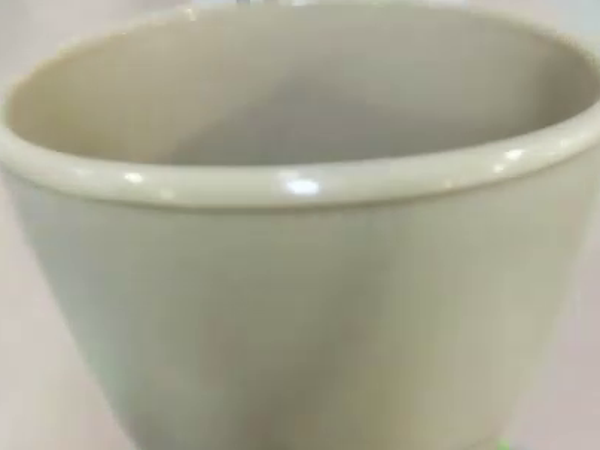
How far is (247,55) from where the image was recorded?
10.8 centimetres

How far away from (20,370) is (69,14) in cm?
34.0

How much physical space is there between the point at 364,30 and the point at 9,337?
410mm

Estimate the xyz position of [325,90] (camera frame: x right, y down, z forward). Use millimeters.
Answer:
(5, -28, 112)

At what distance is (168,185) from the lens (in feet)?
0.142

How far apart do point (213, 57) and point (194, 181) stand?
71mm

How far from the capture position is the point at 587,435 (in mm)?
378

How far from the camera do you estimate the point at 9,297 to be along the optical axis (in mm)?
407

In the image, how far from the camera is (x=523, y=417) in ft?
1.261

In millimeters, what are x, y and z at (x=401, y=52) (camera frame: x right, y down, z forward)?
(20, -35, 104)

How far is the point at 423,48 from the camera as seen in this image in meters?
0.102

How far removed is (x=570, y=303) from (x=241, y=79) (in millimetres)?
393

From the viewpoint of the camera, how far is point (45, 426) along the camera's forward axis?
38.1cm

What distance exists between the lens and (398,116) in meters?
0.110

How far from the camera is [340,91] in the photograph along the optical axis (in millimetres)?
112

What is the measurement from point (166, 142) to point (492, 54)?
6.6cm

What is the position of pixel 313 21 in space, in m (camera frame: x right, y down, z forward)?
(0.003, -0.042, 0.106)
